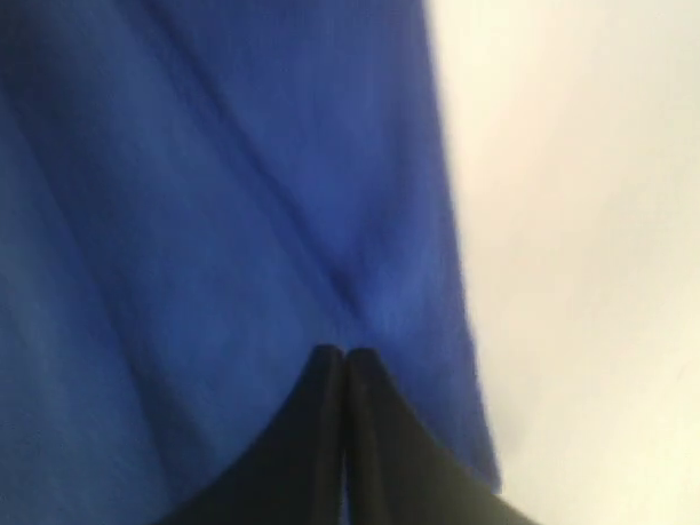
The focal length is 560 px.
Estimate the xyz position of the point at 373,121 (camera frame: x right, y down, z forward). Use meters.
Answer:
(0.006, -0.034, 0.134)

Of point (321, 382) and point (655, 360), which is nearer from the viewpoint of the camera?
point (321, 382)

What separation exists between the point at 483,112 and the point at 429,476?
3.59 inches

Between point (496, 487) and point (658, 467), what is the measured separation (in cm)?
4.8

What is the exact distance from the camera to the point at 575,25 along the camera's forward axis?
5.10 inches

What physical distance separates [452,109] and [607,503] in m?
0.125

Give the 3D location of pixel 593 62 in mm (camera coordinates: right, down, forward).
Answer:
(57, -47, 133)

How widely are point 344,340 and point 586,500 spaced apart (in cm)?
9.0

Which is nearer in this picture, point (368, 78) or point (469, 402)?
point (368, 78)

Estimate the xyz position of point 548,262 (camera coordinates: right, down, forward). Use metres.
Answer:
(0.052, 0.000, 0.150)

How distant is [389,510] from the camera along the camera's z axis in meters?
0.065

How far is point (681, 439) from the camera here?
168 mm

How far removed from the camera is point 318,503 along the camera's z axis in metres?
0.066

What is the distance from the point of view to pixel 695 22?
5.16 inches

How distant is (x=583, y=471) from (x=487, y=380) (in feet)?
0.137

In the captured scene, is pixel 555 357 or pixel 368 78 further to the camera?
pixel 555 357

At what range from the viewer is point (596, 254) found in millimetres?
150

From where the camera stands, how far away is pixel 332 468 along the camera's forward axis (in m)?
0.077

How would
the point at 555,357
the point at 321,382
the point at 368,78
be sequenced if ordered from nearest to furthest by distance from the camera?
the point at 321,382
the point at 368,78
the point at 555,357

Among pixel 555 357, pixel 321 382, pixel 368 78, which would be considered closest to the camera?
pixel 321 382

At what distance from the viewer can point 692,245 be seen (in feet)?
0.494

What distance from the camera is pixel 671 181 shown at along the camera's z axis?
144 mm
